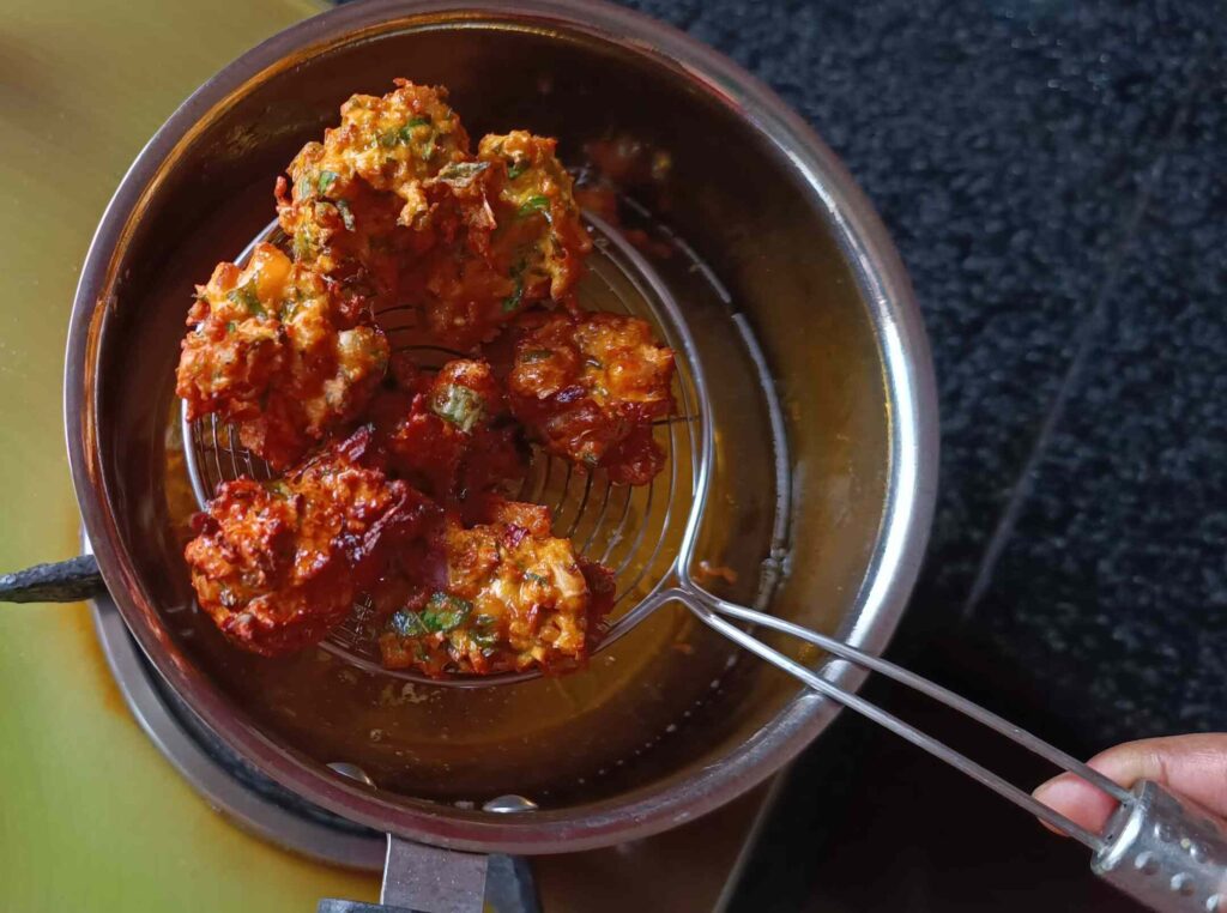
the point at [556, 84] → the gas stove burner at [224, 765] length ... 0.188 metres
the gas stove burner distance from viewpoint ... 0.428 metres
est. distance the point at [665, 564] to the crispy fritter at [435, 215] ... 0.119 metres
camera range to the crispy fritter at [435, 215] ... 0.400 metres
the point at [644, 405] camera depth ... 0.417 metres
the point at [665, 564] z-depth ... 0.462 metres
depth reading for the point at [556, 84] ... 0.432 metres
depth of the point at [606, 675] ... 0.458 metres
